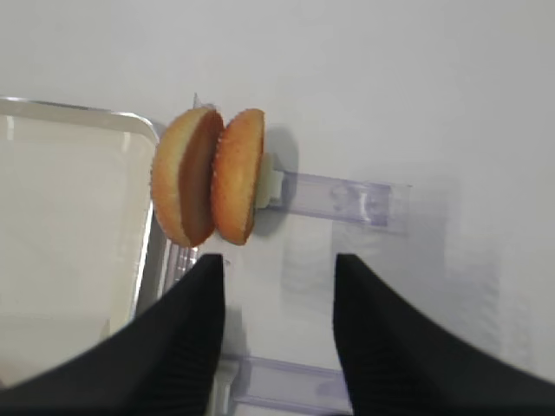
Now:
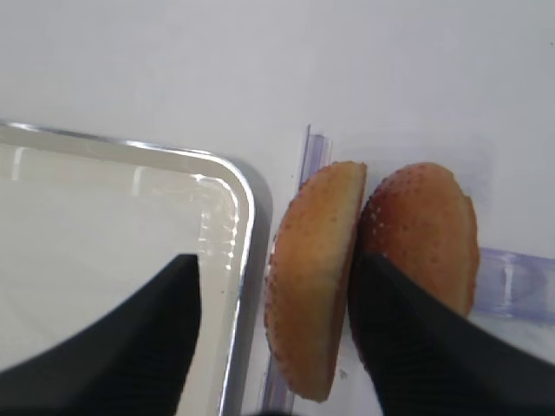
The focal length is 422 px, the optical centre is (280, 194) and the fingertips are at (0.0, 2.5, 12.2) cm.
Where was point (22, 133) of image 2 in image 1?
[8, 103]
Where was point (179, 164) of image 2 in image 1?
[116, 123]
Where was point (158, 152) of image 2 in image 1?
[101, 113]
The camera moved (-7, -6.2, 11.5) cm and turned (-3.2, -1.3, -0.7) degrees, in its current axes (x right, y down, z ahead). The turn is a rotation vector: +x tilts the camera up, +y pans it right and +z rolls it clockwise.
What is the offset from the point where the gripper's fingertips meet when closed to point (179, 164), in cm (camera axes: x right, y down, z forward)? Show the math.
In image 1: (116, 123)
Lens distortion: small
Corrected for the turn = (116, 123) rotated by (3.2, 1.3, 0.7) degrees = (126, 97)
Disparity in y = 97 - 164 = -67 px
Pixels from centre = 97 - 194 = -97 px
Depth = (focal length · move down - pixels from centre · move ahead) / disparity = (422 · (-6.2) - (-97) · 11.5) / (-67) = (-2616.4 - (-1115.5)) / (-67) = -1500.9 / (-67) = 22.4 cm
Right of the camera = (x - centre x) · depth / focal length = (179 - 280) · 22.4 / 422 = -5.4 cm
Down from the camera = (y - centre y) · depth / focal length = (164 - 194) · 22.4 / 422 = -1.6 cm
From the fingertips = (right, down, depth) - fingertips = (-5.4, -1.6, 22.4) - (0.0, 2.5, 12.2) = (-5.4, -4.1, 10.2) cm
If I closed now, would that point be between the fingertips? no
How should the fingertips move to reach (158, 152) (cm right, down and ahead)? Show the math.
In image 1: (101, 113)
Lens distortion: small
Corrected for the turn = (101, 113) rotated by (3.2, 1.3, 0.7) degrees = (111, 87)
Disparity in y = 87 - 152 = -65 px
Pixels from centre = 87 - 194 = -107 px
Depth = (focal length · move down - pixels from centre · move ahead) / disparity = (422 · (-6.2) - (-107) · 11.5) / (-65) = (-2616.4 - (-1230.5)) / (-65) = -1385.9 / (-65) = 21.3 cm
Right of the camera = (x - centre x) · depth / focal length = (158 - 280) · 21.3 / 422 = -6.2 cm
Down from the camera = (y - centre y) · depth / focal length = (152 - 194) · 21.3 / 422 = -2.1 cm
From the fingertips = (right, down, depth) - fingertips = (-6.2, -2.1, 21.3) - (0.0, 2.5, 12.2) = (-6.2, -4.6, 9.1) cm
If I closed now, would that point be between the fingertips? no
